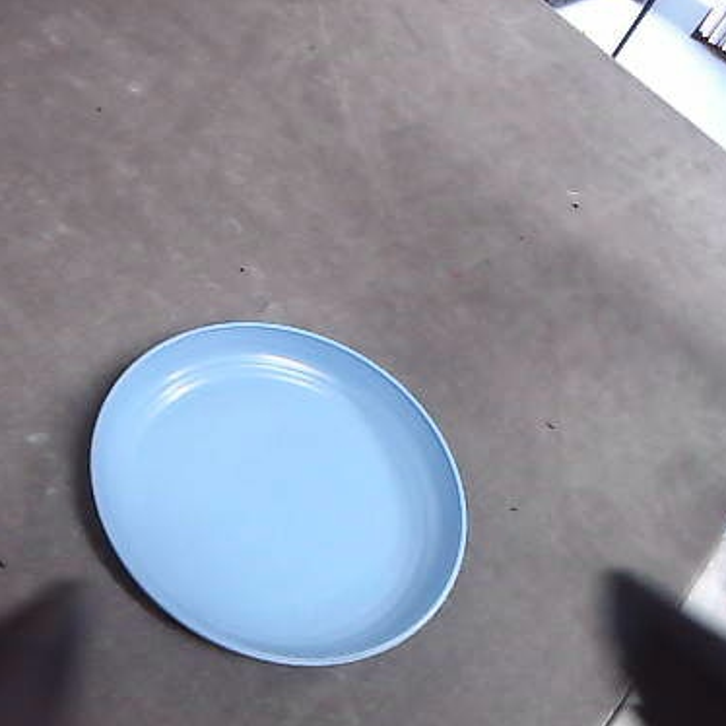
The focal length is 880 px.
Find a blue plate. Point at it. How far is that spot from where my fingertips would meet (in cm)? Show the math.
Where the fingertips would meet: pixel (355, 599), depth ≈ 12.3 cm
Blue plate: pixel (280, 492), depth ≈ 46.9 cm
Ahead = object depth − fingertip depth = 46.9 − 12.3 = 34.6 cm
Right of the fingertips ≈ -3.7 cm
Down from the fingertips ≈ 2.6 cm
Straight-line distance = √(ahead² + right² + down²) = √(34.6² + (-3.7)² + 2.6²) = 34.9 cm
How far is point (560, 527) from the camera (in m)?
0.535
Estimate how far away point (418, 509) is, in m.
0.489
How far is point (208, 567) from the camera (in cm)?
42.6
